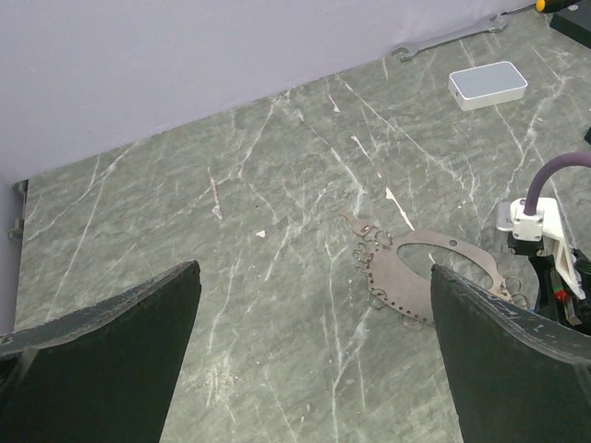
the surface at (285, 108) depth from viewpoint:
665 mm
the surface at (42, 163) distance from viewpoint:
677 mm
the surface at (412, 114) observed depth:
607 mm
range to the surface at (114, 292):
521 mm
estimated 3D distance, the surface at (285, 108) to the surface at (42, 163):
404 mm
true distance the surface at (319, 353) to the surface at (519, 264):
251 mm
